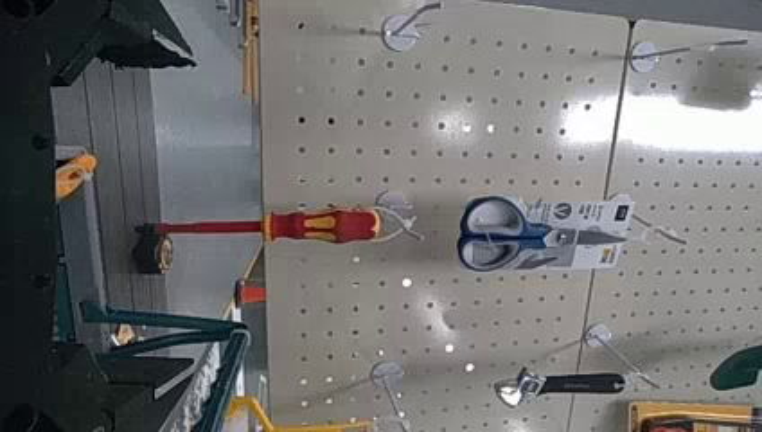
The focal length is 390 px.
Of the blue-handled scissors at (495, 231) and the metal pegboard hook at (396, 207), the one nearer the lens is the blue-handled scissors.
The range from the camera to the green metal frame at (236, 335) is 303 mm.
